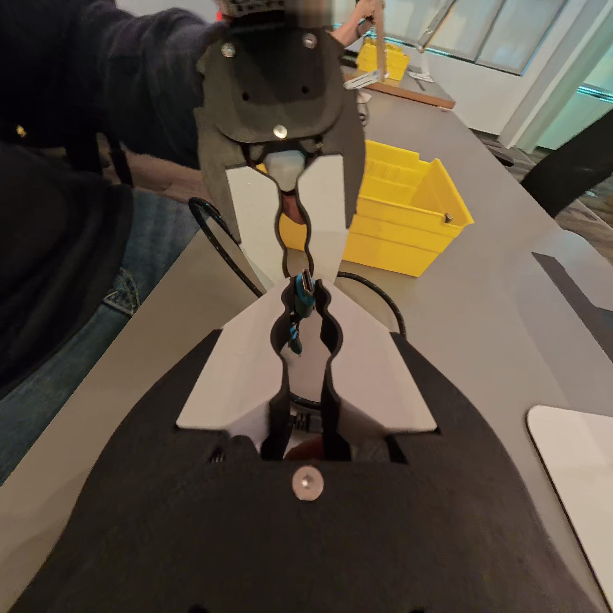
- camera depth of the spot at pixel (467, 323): 33.5 centimeters.
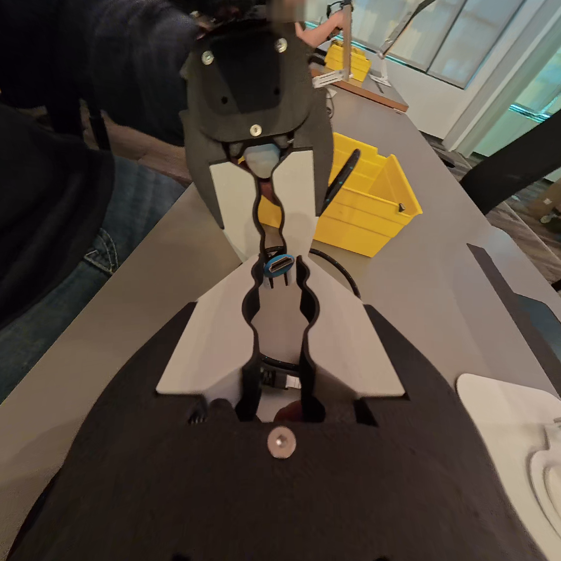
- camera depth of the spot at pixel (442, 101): 396.0 centimeters.
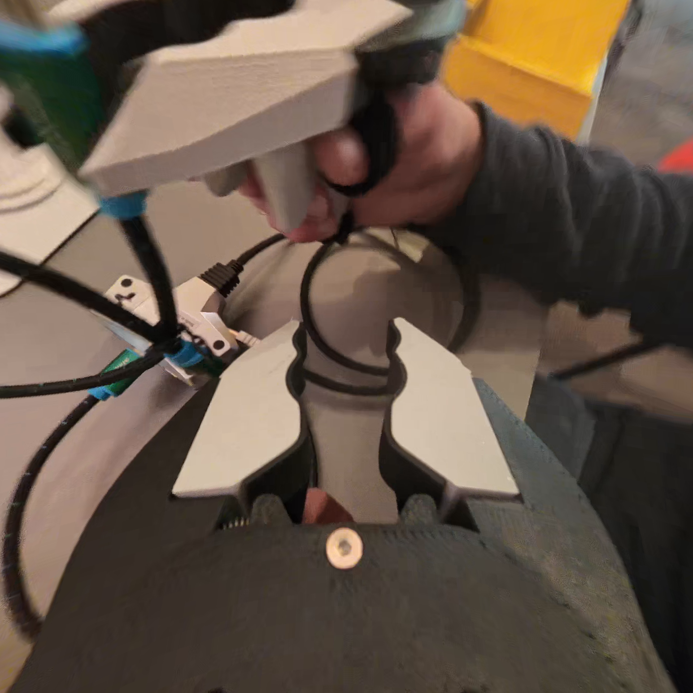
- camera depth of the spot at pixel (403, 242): 28.4 centimeters.
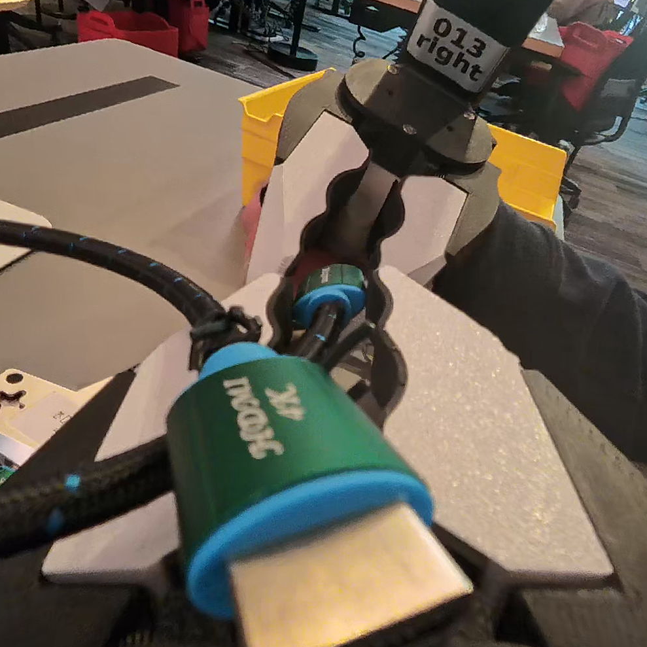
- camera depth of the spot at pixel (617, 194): 323.7 centimeters.
